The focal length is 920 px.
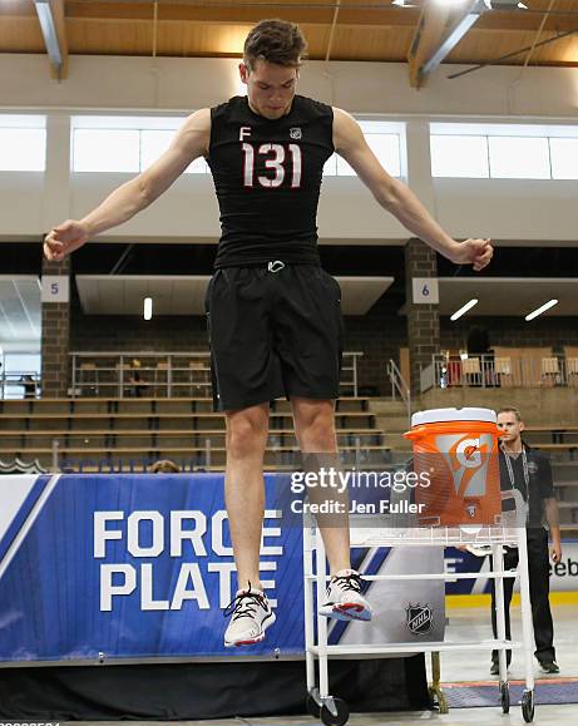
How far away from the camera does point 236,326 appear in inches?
103

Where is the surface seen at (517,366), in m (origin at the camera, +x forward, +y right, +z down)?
(16.99, 4.21, 0.07)

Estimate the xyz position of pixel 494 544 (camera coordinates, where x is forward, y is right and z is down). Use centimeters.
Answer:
(420, 94, 83)

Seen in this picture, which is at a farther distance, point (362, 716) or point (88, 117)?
point (88, 117)

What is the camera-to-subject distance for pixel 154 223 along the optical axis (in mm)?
16924

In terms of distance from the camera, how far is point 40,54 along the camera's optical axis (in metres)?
17.0

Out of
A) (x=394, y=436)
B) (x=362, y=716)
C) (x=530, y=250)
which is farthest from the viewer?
(x=530, y=250)

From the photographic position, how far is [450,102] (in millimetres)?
17605

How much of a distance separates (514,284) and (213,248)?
258 inches

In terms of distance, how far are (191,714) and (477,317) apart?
20022 mm

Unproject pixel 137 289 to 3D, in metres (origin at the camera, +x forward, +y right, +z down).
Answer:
(19.47, -3.21, -1.57)

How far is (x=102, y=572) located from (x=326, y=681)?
1.13 metres

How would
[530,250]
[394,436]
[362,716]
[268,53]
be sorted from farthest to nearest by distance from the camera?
[530,250] → [394,436] → [362,716] → [268,53]

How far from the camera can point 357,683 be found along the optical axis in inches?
171

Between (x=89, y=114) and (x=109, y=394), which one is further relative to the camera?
(x=109, y=394)

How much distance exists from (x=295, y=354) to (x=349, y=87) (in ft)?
51.5

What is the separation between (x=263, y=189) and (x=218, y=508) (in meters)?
2.04

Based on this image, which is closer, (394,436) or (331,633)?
(331,633)

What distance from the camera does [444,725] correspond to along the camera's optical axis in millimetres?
3830

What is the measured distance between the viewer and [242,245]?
8.78 ft

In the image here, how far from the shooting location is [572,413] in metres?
16.3

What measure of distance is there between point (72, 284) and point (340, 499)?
18.1m

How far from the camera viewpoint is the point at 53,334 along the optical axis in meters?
16.8
